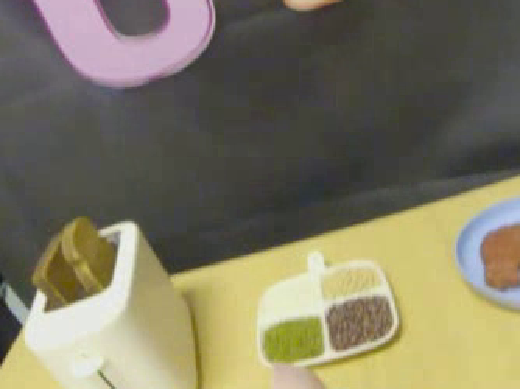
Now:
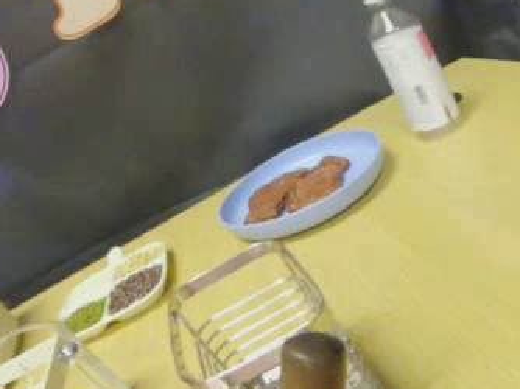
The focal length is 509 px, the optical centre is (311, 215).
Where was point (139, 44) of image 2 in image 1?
[361, 27]
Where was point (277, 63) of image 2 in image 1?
[502, 82]
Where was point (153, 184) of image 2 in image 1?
[341, 174]
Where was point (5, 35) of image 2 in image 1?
out of view
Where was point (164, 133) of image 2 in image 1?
[369, 126]
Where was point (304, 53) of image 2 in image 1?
out of view
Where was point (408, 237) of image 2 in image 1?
out of view
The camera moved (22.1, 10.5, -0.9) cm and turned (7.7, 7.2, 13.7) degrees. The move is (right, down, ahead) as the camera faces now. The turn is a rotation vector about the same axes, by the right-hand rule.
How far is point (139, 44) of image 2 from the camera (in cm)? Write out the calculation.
Match in image 1: (361, 27)
Lens distortion: too large to triangulate
Depth: about 79.0 cm
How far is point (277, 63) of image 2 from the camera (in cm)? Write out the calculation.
Match in image 1: (502, 82)
Lens distortion: too large to triangulate
Depth: about 86.6 cm
